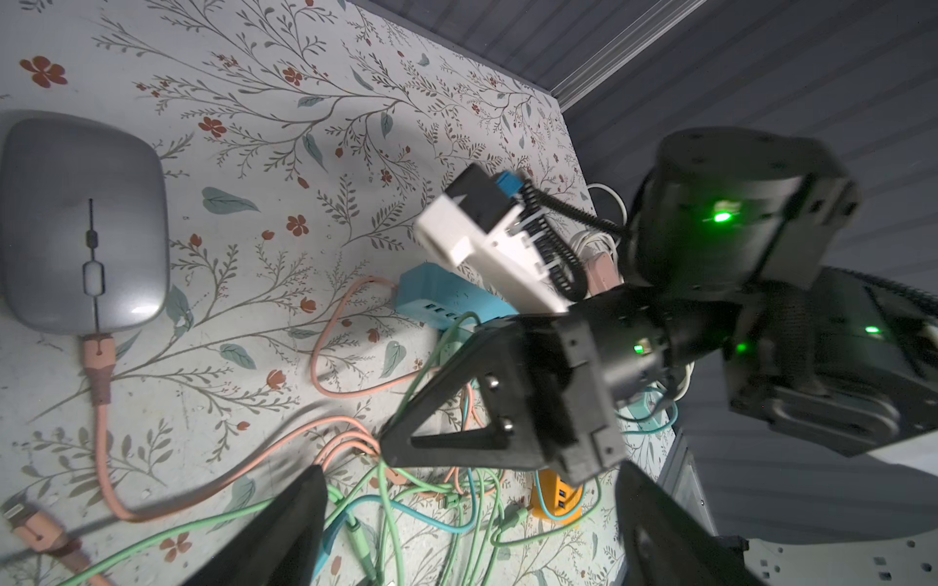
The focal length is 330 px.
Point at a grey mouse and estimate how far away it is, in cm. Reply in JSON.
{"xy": [84, 223], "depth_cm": 16.1}
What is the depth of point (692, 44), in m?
0.590
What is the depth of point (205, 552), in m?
0.177
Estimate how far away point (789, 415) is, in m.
0.149
